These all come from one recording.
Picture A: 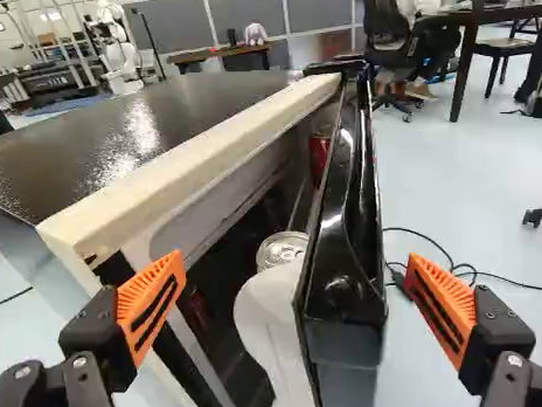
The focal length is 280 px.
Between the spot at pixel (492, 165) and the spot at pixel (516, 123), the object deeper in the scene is the spot at pixel (516, 123).
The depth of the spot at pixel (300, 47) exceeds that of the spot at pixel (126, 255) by 3.30 meters.
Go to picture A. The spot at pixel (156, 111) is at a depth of 0.38 meters.
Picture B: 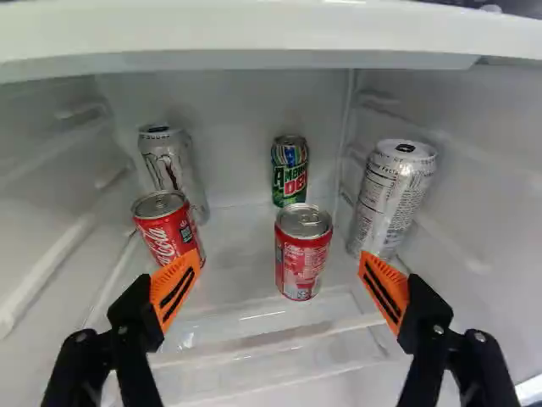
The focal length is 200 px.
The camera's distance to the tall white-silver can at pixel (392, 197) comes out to 0.20 meters.
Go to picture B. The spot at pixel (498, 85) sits 0.15 meters from the camera.
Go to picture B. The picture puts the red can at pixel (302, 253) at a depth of 0.19 meters.
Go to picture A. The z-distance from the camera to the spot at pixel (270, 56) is 3.45 meters.
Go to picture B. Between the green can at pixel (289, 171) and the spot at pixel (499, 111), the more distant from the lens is the green can at pixel (289, 171).
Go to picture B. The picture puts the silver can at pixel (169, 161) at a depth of 0.26 meters.
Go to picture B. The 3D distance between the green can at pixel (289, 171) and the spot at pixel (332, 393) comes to 0.35 meters.
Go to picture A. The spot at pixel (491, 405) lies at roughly 0.08 meters from the camera.
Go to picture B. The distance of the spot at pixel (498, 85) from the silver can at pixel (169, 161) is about 0.33 meters.
